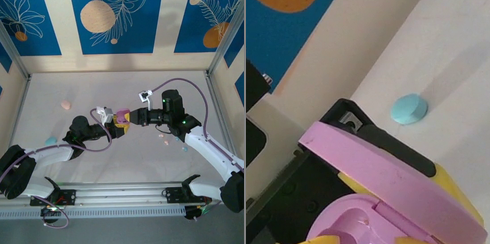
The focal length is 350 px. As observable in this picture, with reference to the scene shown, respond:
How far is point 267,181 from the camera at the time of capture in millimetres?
172

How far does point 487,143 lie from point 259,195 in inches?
12.56

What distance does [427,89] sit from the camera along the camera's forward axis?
0.551 meters

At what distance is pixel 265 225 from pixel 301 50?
590 mm

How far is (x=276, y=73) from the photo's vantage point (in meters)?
0.707

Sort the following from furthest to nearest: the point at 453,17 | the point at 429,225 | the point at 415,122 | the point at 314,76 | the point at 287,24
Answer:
the point at 314,76 → the point at 287,24 → the point at 453,17 → the point at 415,122 → the point at 429,225

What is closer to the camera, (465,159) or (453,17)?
(465,159)

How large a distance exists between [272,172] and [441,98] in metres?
0.384

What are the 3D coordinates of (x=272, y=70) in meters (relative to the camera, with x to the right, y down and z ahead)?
(-0.193, -0.105, 0.700)

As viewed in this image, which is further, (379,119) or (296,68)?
(296,68)

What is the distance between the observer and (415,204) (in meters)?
0.082

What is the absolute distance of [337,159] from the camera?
0.089 m

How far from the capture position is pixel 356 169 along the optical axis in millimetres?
86

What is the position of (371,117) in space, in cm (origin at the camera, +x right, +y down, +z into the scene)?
(0.5, -0.9, 63.5)

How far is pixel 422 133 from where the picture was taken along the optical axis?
51.4cm

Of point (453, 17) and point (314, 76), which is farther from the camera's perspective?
point (314, 76)

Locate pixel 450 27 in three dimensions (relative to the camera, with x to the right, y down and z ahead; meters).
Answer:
(0.136, -0.157, 0.580)

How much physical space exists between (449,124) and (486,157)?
0.084m

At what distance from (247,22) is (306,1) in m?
0.120

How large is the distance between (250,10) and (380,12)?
263 millimetres

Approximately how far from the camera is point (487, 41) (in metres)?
0.498

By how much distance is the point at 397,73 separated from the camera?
2.095 feet

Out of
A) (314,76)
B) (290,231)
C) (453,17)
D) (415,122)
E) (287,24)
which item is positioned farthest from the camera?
(314,76)
